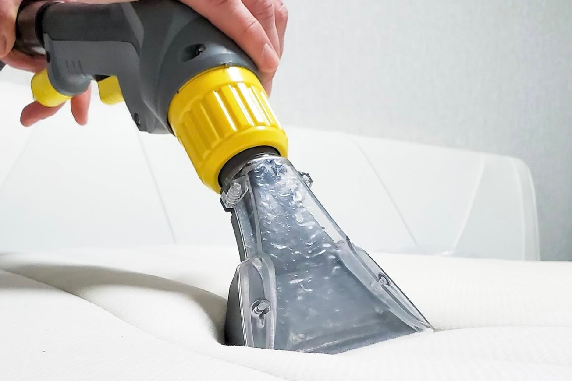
- Would a ruler show the yellow nozzle sleeve at (224, 119) as wider than 10 cm?
a: No
b: Yes
- a
- Find the true width of the clear plastic nozzle at (303, 272).
a: 12 cm
b: 6 cm
- a
